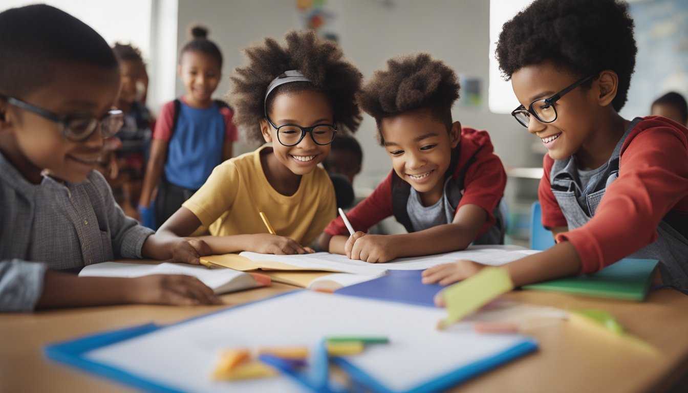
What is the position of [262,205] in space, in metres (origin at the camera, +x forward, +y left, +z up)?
(1.48, 0.22, -0.02)

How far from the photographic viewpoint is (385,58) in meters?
4.23

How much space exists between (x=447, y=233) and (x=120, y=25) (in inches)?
109

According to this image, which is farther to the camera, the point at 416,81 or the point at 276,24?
the point at 276,24

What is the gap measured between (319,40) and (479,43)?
381 centimetres

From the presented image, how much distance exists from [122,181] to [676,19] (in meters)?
4.49

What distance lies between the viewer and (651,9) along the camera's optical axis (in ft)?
14.9

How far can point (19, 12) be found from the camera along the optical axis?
0.78 metres

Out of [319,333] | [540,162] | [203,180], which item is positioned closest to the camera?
[319,333]

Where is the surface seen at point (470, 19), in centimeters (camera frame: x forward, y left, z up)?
(480, -113, 159)

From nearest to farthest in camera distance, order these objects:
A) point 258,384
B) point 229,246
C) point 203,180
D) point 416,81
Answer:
point 258,384 < point 229,246 < point 416,81 < point 203,180

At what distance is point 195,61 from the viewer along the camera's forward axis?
2.57m

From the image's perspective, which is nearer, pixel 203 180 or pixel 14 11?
pixel 14 11

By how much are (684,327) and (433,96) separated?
84 centimetres

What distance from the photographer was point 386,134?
4.46ft

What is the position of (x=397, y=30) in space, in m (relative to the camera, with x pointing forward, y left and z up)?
(4.29, -0.43, 1.33)

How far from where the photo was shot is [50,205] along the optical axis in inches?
35.5

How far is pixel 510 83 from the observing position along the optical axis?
3.97 feet

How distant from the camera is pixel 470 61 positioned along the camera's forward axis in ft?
15.9

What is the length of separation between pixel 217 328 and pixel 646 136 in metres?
0.85

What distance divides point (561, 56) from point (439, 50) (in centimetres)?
375

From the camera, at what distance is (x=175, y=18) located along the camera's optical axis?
3.18 meters

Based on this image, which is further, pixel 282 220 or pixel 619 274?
pixel 282 220
